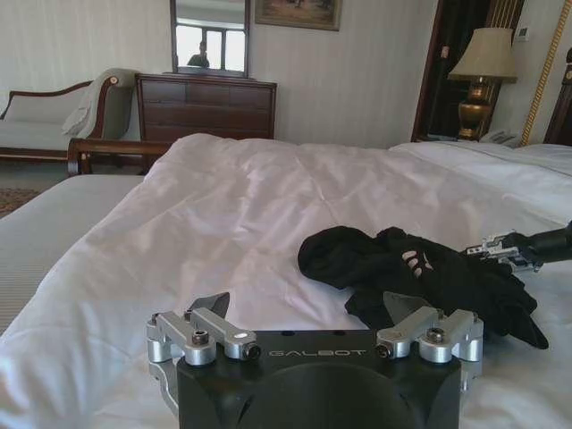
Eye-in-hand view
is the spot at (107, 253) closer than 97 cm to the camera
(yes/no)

yes

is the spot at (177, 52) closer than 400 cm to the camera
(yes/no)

yes

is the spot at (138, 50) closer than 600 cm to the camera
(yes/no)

yes

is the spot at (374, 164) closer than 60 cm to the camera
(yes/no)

no

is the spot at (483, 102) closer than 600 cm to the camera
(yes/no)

yes

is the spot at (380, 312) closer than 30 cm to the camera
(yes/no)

no

